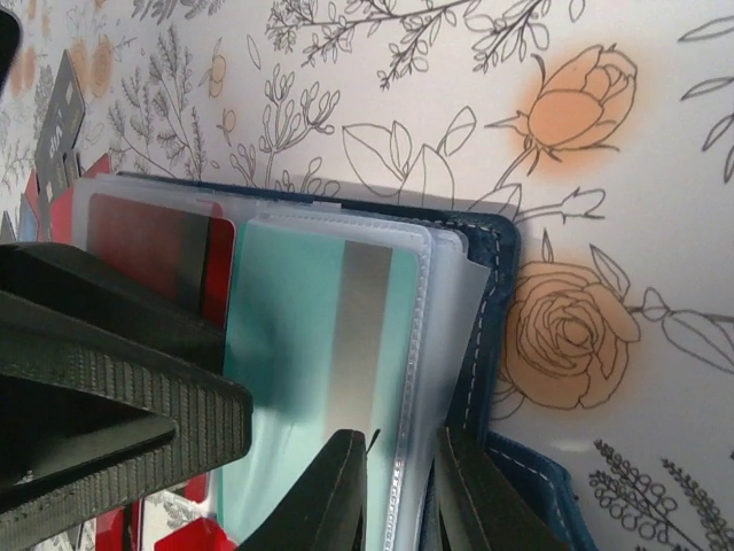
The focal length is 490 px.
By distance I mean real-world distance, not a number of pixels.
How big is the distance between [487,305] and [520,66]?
0.045m

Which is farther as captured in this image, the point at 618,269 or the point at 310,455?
the point at 310,455

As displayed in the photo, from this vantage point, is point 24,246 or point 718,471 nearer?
point 718,471

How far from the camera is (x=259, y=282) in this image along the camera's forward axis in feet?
0.412

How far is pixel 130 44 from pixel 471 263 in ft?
0.677

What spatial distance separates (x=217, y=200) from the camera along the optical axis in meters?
0.140

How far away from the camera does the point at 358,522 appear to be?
3.34 inches

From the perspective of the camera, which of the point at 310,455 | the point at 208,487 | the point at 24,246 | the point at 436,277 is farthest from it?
the point at 208,487

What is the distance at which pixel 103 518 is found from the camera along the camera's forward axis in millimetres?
252

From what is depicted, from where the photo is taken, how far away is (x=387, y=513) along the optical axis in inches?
4.05

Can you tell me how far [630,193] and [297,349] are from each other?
7.8 cm

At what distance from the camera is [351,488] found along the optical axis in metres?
0.075

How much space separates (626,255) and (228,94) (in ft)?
0.444

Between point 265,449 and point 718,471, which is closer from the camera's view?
point 718,471

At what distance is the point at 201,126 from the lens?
178 mm

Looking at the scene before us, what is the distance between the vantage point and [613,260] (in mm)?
78

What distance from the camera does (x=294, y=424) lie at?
0.120m

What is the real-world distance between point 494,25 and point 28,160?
37.1 centimetres

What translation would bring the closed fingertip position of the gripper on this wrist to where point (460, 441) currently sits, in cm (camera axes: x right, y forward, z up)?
(0.8, -1.1, 0.6)

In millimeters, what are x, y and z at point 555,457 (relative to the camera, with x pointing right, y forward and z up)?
(34, 85, -32)

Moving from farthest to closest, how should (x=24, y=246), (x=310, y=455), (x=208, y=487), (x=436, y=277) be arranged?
(x=208, y=487), (x=24, y=246), (x=310, y=455), (x=436, y=277)

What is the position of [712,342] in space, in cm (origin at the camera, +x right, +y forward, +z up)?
(5.0, 6.8, -1.0)

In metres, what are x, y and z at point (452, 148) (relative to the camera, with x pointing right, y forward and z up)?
(0.018, 0.101, 0.026)

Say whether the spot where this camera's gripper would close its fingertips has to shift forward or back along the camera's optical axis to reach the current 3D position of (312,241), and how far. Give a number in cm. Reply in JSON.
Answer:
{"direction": "forward", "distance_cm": 1.8}

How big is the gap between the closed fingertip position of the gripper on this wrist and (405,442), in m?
0.004

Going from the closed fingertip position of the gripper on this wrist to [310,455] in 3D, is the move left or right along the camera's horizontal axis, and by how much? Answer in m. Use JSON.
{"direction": "left", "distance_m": 0.021}

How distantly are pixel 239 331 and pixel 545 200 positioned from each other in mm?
85
